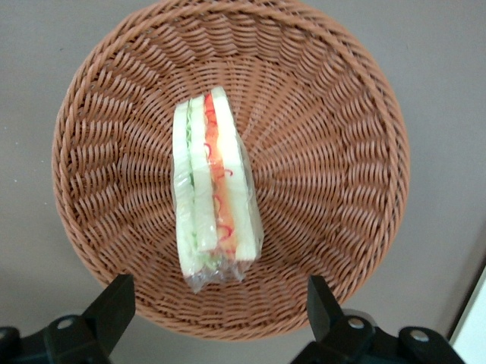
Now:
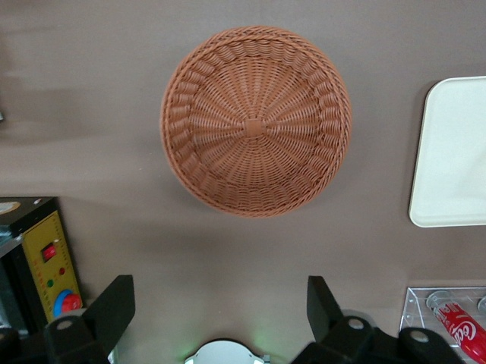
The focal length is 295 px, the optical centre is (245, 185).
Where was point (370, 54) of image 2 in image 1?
[445, 126]
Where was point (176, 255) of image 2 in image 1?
hidden
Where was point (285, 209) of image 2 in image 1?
[238, 336]
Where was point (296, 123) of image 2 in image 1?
[301, 193]
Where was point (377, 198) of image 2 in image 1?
hidden
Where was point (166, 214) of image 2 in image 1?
[36, 271]
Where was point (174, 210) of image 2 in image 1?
[52, 268]
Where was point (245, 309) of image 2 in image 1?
out of view
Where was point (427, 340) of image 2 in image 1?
on the gripper
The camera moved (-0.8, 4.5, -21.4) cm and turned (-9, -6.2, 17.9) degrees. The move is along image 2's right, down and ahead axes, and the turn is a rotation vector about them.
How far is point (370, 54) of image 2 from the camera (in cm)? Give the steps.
Match in image 1: (445, 126)
Lens distortion: small
Corrected for the turn = (445, 126) rotated by (9, 6.2, -17.9) degrees = (470, -6)
Parallax in x = 470 - 370 = 100 px
Pixels from centre = 470 - 245 = 225 px
Depth = (focal length · move right - pixels from centre · move ahead) / parallax = (295 · (-0.8) - 225 · (-21.4)) / 100 = (-236 - (-4815)) / 100 = 4579 / 100 = 45.8 cm
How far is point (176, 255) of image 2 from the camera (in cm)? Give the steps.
Match in image 1: hidden, so can't triangulate
Depth ≈ 60.3 cm
